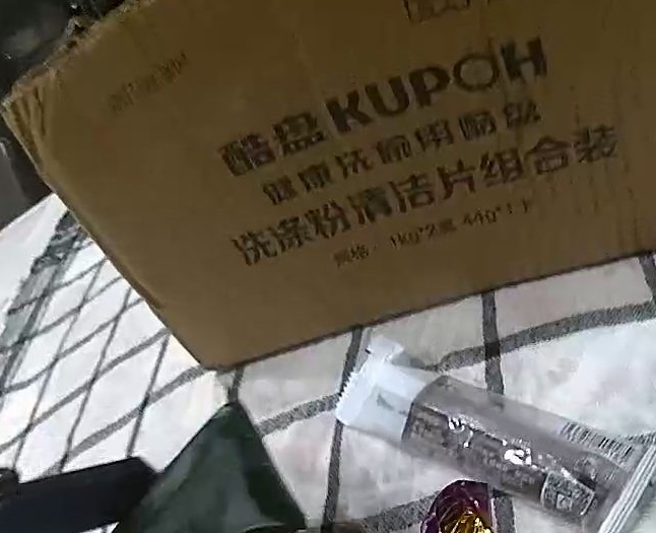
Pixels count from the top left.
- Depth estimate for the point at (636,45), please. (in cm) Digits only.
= 15.9
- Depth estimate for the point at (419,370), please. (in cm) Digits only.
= 20.1
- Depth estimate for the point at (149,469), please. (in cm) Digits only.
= 17.4
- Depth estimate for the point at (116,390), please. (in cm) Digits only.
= 31.8
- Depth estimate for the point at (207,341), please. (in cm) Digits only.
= 26.2
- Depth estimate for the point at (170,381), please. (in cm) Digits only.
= 29.5
